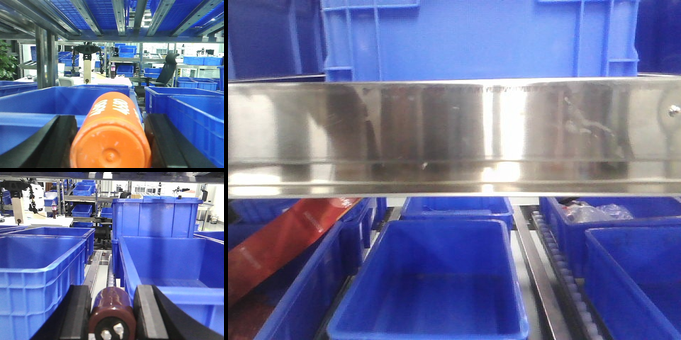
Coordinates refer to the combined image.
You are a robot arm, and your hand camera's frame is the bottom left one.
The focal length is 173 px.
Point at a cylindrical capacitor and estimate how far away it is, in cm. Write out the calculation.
Location: (112, 317)
Opposite edges: (91, 313), (132, 313)
Size in the image = 132 − 91 = 41 px
Physical size ≈ 2.3 cm
Depth = focal length × physical size ÷ size in the image = 173 × 2.3 ÷ 41 = 9.7 cm
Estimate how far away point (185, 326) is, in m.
0.071
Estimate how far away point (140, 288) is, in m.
0.107
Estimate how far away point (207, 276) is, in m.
0.629
